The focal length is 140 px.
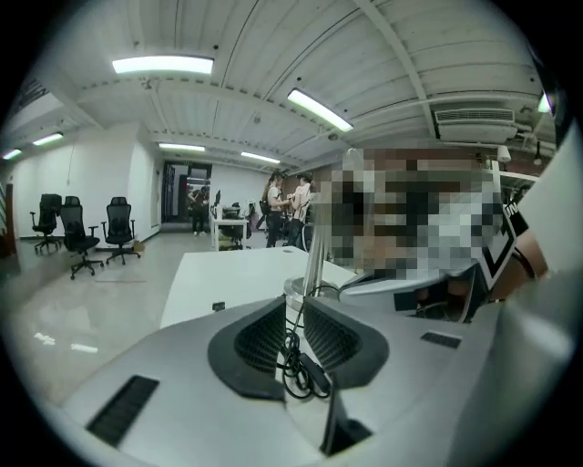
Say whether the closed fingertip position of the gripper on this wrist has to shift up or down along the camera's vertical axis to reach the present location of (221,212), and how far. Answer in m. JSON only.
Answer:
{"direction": "up", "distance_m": 0.397}

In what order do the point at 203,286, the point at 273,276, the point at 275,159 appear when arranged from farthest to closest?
the point at 275,159
the point at 273,276
the point at 203,286

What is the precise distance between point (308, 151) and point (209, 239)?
12.944 ft

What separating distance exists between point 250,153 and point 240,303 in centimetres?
413.9

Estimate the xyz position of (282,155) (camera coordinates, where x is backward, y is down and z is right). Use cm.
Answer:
(-414.1, -250.8, -30.5)

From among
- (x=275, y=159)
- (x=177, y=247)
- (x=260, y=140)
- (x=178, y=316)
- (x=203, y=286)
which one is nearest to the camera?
(x=178, y=316)

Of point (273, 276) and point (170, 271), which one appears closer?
point (273, 276)

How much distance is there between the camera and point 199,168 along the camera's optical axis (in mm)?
4231

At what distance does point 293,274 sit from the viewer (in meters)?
0.488

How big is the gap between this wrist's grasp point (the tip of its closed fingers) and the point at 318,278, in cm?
22.0

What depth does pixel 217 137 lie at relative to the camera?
302.2 centimetres

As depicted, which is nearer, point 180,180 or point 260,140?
point 260,140

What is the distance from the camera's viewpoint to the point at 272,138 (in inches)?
125.14

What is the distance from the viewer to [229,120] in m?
2.360

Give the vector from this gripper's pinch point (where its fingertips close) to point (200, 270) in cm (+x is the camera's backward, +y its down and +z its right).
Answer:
(-30.8, 8.1, -32.6)

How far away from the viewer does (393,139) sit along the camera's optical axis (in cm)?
228.7

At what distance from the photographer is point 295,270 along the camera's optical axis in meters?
0.523

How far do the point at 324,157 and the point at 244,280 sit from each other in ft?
14.527

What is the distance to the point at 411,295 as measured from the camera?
0.090 meters

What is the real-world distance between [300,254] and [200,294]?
50.1 cm

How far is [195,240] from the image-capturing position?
11.081ft

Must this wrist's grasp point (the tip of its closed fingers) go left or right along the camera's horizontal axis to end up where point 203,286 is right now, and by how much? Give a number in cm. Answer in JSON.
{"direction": "left", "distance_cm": 25.6}

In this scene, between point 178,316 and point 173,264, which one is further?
point 173,264

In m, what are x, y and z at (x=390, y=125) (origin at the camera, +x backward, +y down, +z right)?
(-1.959, -2.122, 1.950)

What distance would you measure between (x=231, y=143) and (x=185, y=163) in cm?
233.3

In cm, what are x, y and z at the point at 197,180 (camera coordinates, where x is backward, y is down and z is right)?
(-433.6, -193.6, -353.5)

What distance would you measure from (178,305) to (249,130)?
3.780 m
